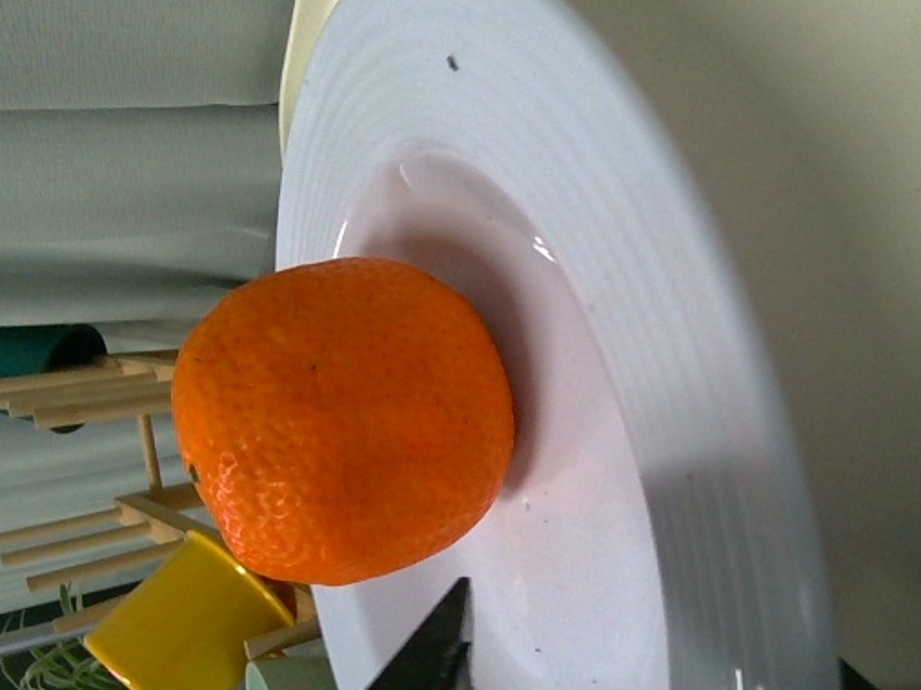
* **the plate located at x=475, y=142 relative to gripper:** left by 0.6 inches, then up by 2.1 inches, then forward by 1.8 inches
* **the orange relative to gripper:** left by 1.7 inches, then up by 0.3 inches, then forward by 1.7 inches
